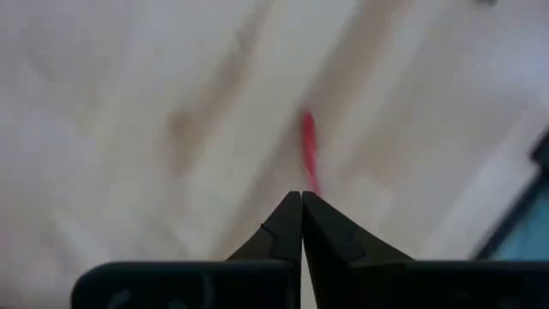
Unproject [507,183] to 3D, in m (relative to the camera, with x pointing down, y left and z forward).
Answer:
(0.019, -0.167, 0.198)

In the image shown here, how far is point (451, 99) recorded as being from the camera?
174mm

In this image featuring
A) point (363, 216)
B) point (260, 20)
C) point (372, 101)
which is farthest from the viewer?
point (363, 216)

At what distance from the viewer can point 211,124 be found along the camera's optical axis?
0.158 metres

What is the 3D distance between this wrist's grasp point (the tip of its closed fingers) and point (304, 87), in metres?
0.078

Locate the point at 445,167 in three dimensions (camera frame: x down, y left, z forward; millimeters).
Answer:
(7, -115, 187)

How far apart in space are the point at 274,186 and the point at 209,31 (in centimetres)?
9.5

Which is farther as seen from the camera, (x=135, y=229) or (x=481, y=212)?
(x=481, y=212)

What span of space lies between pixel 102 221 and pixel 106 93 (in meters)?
0.076

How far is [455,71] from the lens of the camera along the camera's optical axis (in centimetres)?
17.0

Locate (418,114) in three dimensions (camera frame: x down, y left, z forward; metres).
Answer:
(-0.027, -0.089, 0.174)

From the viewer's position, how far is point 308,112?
164 millimetres

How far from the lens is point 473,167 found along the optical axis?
0.191 metres

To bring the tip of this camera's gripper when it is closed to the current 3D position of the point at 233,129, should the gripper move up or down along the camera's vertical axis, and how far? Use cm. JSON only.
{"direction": "up", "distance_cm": 3.5}

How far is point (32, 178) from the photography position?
0.152 m

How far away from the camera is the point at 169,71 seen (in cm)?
14.7

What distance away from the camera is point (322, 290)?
0.077m

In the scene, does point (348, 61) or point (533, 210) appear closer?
point (348, 61)

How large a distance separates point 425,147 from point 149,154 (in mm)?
172

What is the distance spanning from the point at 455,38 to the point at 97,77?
0.203 meters

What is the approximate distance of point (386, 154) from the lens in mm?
178

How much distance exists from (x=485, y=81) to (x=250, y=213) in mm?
171

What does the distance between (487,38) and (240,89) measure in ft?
0.500

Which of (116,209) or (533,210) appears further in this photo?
(533,210)

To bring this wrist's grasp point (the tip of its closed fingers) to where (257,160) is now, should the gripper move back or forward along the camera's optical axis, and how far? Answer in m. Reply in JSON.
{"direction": "forward", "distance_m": 0.058}

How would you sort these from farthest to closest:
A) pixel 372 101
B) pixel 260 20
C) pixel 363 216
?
pixel 363 216 → pixel 372 101 → pixel 260 20

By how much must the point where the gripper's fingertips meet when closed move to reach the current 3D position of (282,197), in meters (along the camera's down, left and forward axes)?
(0.007, 0.006, 0.067)
